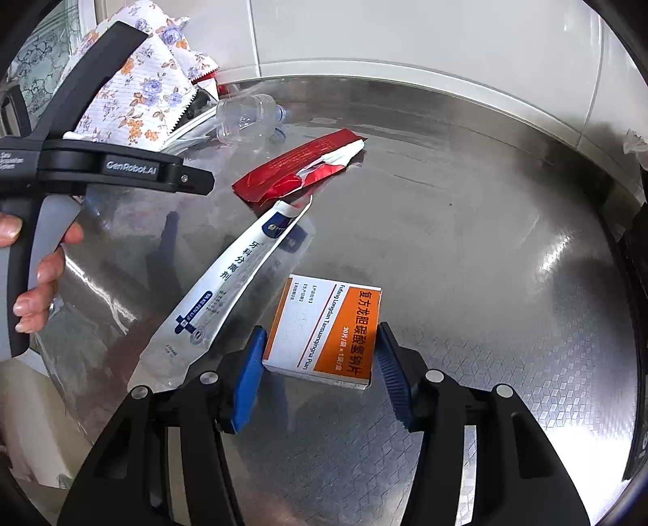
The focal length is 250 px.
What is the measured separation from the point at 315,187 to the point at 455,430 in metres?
0.196

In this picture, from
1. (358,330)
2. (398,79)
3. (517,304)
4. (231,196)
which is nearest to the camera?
(358,330)

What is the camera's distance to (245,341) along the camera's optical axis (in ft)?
0.419

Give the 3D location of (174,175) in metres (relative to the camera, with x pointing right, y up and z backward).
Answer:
(-0.074, 0.045, -0.102)

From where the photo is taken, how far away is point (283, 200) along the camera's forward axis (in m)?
0.196

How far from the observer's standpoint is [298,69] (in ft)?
1.072

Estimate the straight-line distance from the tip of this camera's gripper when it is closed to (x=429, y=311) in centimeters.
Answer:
6.1

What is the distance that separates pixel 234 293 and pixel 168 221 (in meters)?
0.124

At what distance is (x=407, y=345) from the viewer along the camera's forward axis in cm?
12.2

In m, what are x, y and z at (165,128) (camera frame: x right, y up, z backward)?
(-0.236, 0.204, -0.273)

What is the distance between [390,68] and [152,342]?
0.432 meters

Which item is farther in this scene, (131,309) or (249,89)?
(249,89)

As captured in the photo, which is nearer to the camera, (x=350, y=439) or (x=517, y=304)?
(x=350, y=439)

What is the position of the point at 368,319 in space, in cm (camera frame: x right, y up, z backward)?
(2.0, -2.5, -11.1)

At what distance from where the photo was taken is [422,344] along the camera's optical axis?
12.2cm

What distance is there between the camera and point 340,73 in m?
0.315

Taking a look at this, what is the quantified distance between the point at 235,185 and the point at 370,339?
6.93 inches

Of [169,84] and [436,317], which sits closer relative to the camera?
[436,317]

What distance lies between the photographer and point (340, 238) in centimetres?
16.8

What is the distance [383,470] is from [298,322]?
0.278 ft

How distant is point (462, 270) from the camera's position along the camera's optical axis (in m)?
0.148

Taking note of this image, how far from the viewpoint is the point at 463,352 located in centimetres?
11.6

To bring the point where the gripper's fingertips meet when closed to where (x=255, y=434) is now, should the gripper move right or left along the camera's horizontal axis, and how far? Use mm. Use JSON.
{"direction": "left", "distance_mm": 34}

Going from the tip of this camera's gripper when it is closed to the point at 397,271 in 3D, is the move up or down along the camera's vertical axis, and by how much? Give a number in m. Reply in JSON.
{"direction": "up", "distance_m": 0.033}

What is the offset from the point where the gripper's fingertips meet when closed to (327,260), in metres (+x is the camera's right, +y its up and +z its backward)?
(0.001, 0.040, -0.028)

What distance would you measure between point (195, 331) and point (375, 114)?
0.355 m

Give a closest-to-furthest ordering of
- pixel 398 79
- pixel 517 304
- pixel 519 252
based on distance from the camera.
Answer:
pixel 517 304, pixel 519 252, pixel 398 79
